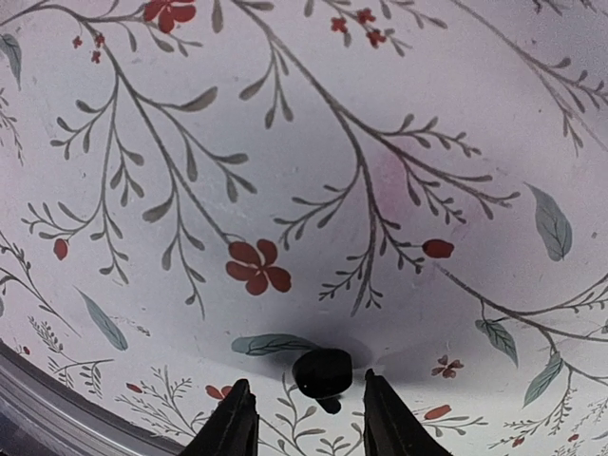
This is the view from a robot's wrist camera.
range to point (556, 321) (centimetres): 8.1
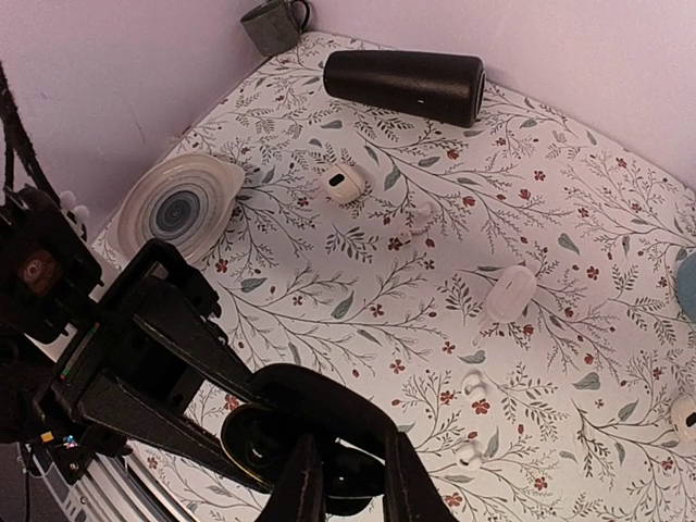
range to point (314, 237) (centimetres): 43.0
